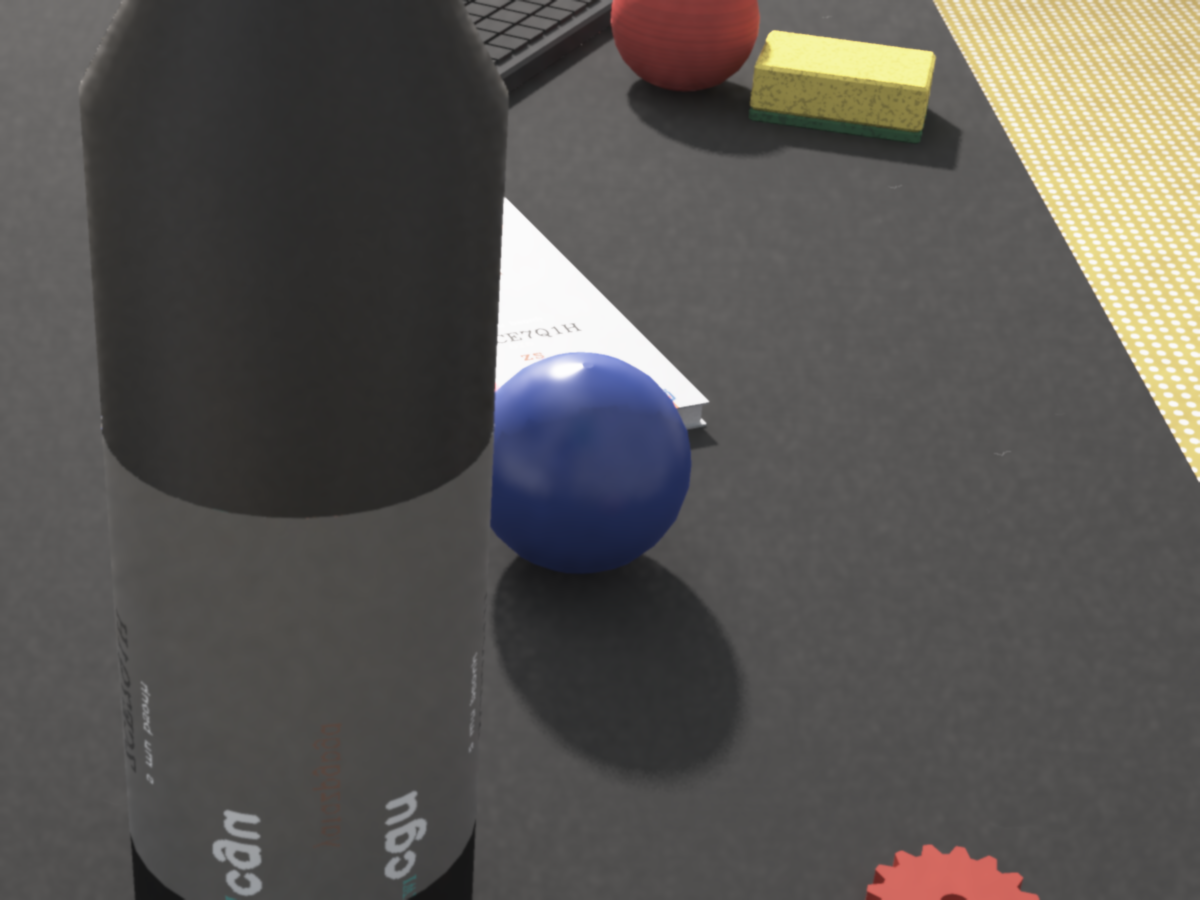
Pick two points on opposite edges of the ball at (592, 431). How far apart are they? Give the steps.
Actual size ≈ 7.2 cm
Edges: (587, 572), (596, 353)
Size in pixels = √((596 − 587)² + (572 − 353)²) = 219 px
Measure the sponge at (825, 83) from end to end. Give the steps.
Actual size ≈ 9.0 cm
Edges: (754, 74), (928, 98)
Size in pixels = √((928 − 754)² + (98 − 74)²) = 176 px
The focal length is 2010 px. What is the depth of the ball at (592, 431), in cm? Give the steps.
Distance from the camera = focal length × actual size / size in pixels = 2010 × 7.2 / 219 = 66.1 cm
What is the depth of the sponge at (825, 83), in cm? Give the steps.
Distance from the camera = focal length × actual size / size in pixels = 2010 × 9.0 / 176 = 102.8 cm
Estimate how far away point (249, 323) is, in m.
0.40
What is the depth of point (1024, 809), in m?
0.59
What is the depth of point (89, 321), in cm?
81.6
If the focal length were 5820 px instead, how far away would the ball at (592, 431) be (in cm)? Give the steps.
Distance from the camera = focal length × actual size / size in pixels = 5820 × 7.2 / 219 = 191.3 cm
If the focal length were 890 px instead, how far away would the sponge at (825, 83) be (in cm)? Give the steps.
Distance from the camera = focal length × actual size / size in pixels = 890 × 9.0 / 176 = 45.5 cm
